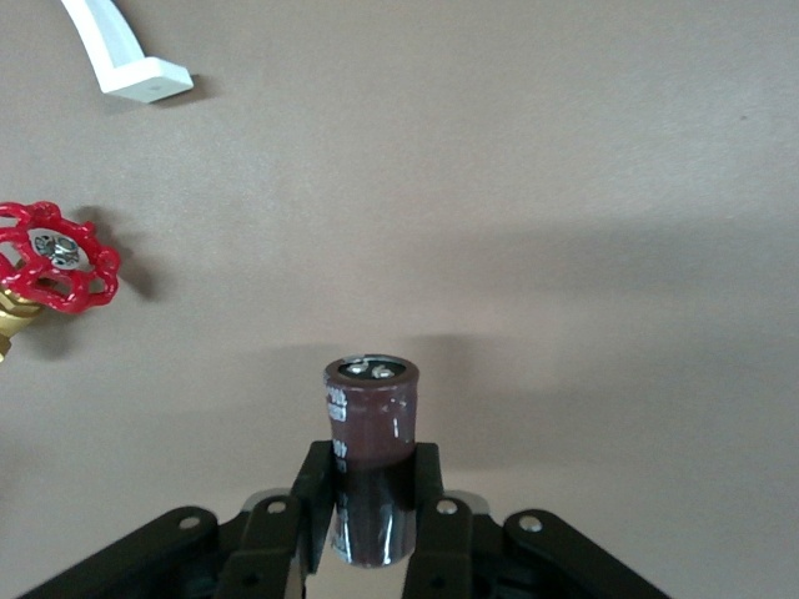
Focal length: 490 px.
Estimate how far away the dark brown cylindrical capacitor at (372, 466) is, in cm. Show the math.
Physical size ≈ 6.6 cm
Endpoints: (372, 355), (372, 567)
Size in pixels = 567 - 355 = 212 px
Distance = focal length · physical size / size in pixels = 490 · 6.6 / 212 = 15.3 cm
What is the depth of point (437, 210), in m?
0.21
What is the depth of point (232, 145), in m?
0.21
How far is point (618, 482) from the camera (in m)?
0.23
